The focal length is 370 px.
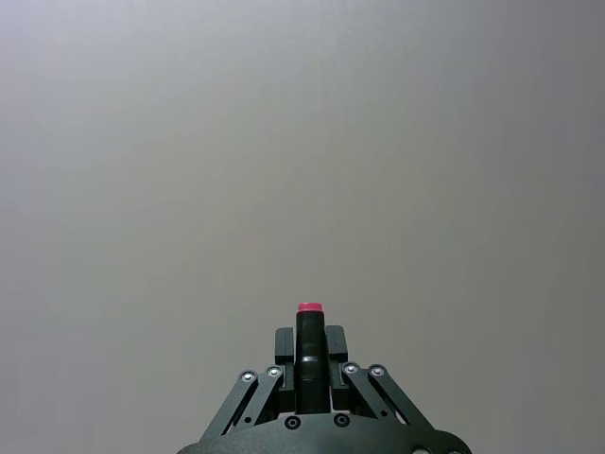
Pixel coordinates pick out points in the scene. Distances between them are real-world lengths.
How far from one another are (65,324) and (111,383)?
0.241 feet

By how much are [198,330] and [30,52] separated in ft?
1.034

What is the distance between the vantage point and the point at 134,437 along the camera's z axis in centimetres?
35.1

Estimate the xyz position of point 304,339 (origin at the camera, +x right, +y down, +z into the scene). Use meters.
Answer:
(0.002, 0.044, 0.146)

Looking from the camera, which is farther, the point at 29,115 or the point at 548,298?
the point at 29,115

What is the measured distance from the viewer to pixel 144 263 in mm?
338

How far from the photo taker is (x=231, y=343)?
321 millimetres

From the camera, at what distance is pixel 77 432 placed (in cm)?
36.6

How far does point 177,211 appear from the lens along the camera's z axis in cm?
32.7

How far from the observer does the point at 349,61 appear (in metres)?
0.293

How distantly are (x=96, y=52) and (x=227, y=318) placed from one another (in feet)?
0.890

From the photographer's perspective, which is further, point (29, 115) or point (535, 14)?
point (29, 115)

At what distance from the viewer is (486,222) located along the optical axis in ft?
0.926

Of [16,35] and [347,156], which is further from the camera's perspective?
[16,35]

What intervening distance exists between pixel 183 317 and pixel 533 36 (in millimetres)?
359

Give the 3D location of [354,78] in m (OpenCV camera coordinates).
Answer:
(0.044, -0.117, 0.292)

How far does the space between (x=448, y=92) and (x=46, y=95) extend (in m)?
0.367

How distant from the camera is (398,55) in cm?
28.7

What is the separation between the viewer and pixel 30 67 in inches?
14.17

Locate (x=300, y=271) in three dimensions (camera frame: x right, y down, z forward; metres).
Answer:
(0.001, 0.036, 0.302)

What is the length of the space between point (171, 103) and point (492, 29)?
26.4 cm
